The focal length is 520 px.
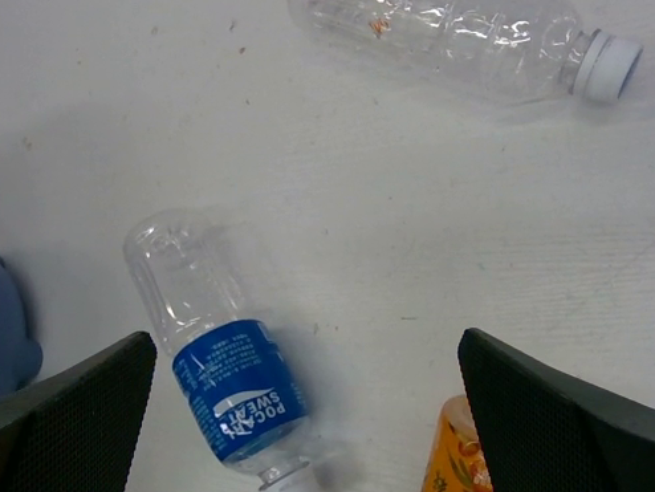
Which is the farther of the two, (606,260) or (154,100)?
(154,100)

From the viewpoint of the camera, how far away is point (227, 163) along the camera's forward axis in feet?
1.32

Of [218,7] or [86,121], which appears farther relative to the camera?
[86,121]

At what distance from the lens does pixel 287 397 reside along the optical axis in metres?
0.30

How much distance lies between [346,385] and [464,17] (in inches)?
8.67

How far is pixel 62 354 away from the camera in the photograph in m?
0.44

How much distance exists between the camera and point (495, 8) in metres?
0.27

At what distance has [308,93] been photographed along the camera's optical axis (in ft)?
1.26

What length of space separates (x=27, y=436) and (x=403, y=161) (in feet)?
0.95

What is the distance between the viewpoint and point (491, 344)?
0.13 m

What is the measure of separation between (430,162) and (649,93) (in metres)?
0.12

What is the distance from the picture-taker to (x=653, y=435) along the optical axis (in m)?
0.07

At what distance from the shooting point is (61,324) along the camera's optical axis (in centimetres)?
44.9

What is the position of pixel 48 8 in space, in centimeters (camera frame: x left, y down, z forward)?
(29.9, -25.4, 55.5)

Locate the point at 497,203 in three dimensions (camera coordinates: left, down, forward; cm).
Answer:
(-9.9, -2.4, 30.8)

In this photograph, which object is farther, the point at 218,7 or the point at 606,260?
the point at 218,7

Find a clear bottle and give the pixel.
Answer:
(447, 21)

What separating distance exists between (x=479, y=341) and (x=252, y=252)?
25.9 centimetres

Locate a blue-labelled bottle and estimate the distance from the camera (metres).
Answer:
[228, 386], 0.290 metres
